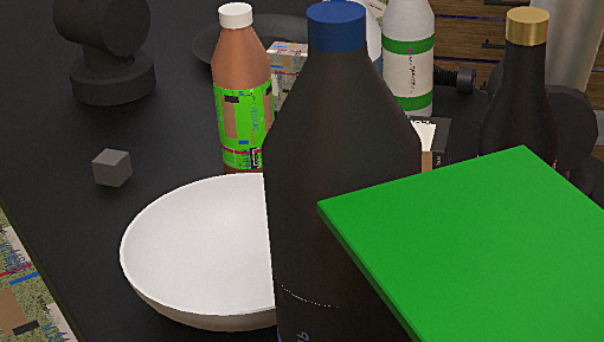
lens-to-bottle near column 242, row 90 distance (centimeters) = 84.8
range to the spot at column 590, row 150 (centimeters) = 75.7
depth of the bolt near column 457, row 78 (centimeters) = 101.5
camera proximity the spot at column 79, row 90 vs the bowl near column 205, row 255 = bowl near column 205, row 255
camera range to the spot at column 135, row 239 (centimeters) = 76.2
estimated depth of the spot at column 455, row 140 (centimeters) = 94.8
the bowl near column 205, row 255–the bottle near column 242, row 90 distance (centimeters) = 15.8
